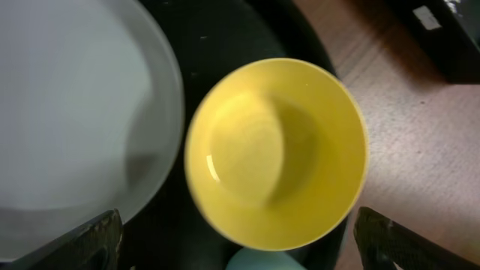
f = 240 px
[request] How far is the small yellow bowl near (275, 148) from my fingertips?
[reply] 110 millimetres.
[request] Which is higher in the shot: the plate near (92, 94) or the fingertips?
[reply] The plate near (92, 94).
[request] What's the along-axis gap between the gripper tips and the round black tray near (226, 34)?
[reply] 134 millimetres.
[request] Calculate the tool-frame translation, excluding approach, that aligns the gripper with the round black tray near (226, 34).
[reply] Left by 11 millimetres and up by 60 millimetres.
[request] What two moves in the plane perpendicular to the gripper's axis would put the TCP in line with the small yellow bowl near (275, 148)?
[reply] Right by 29 millimetres and down by 25 millimetres.
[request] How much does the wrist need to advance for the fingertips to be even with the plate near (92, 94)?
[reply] 95 millimetres.
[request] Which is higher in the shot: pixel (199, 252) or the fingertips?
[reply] The fingertips.
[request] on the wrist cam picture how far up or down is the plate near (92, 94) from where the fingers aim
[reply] Up by 23 millimetres.
